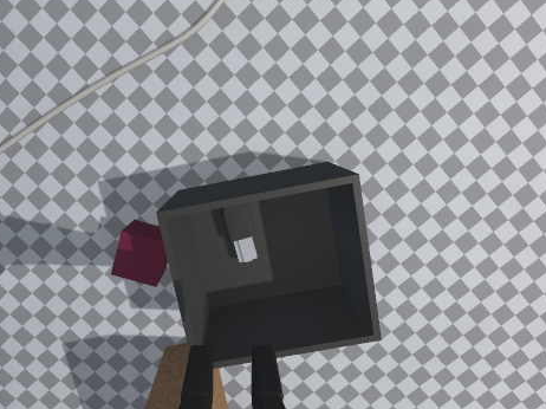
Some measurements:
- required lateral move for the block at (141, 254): left
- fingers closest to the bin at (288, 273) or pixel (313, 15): the bin
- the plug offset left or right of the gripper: right 0.5 cm
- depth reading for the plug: 23.6 cm
